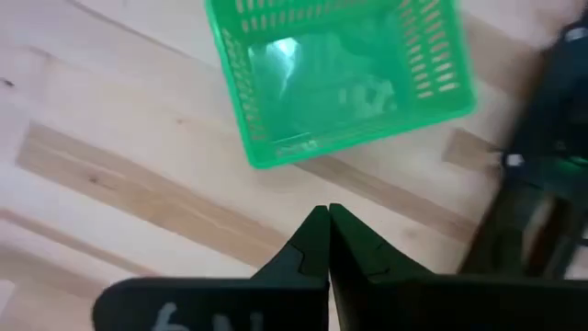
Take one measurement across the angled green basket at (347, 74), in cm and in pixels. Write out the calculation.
True size ≈ 14.5 cm
Opposite edges: (228, 86), (461, 28)
Size in the image = √((461 − 228)² + (86 − 28)²) = 240 px
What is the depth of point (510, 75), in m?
0.25
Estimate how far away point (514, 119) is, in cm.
25.2
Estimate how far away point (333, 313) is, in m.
0.25
